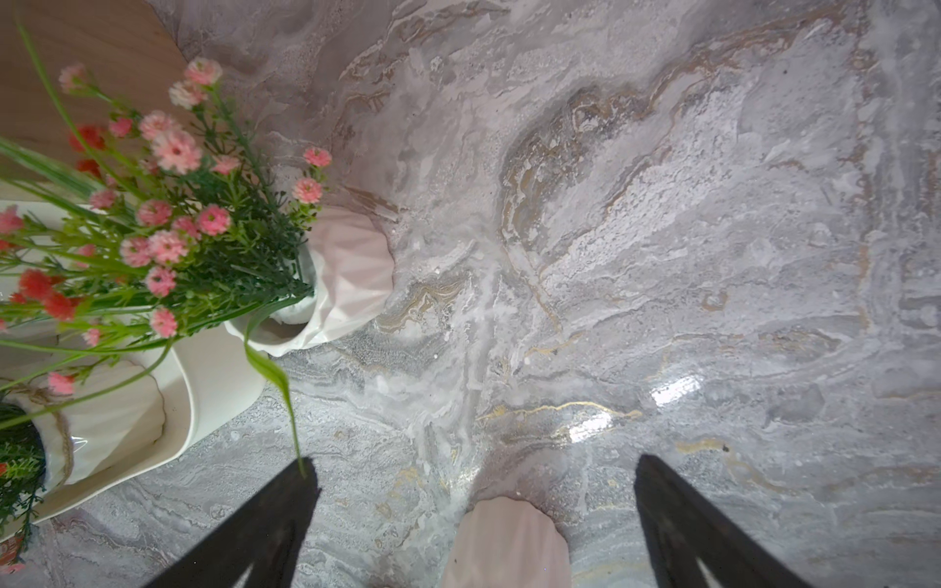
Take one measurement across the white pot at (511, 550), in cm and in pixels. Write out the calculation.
Physical span ≈ 8.2 cm
Edge pixels: (454, 542), (566, 542)
Span in the image = 566 - 454 = 112 px
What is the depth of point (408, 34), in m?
0.232
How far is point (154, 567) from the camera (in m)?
0.385
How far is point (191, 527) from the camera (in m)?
0.360
